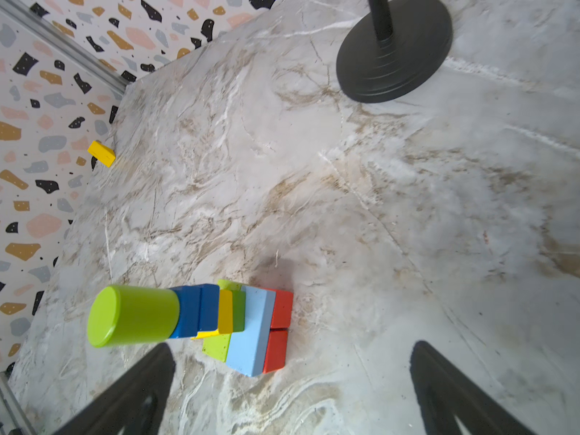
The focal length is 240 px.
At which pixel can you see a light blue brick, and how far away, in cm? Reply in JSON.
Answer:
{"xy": [251, 331], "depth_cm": 19.5}

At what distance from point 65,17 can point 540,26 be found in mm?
854

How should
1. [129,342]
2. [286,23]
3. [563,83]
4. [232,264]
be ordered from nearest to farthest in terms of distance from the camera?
[129,342] < [563,83] < [232,264] < [286,23]

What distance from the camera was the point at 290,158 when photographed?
29.1 centimetres

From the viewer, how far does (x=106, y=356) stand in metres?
0.363

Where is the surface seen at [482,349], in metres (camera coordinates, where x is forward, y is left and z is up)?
(0.156, -0.124, -0.079)

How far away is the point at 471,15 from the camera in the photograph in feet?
0.741

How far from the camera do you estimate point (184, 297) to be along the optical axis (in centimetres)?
16.0

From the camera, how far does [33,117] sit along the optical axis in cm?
59.0

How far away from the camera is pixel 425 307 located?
17.8 cm

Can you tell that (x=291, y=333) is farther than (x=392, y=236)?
Yes

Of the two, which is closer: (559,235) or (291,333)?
(559,235)

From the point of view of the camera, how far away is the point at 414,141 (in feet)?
0.719

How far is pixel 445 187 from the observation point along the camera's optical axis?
195 mm

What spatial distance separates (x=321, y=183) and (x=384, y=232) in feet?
0.271

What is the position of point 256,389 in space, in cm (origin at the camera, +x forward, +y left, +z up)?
(22.6, 3.1, -14.9)

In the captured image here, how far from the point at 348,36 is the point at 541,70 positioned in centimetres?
18.3

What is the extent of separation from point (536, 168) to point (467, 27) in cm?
14.4

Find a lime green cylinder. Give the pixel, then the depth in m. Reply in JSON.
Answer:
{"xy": [130, 315], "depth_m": 0.131}
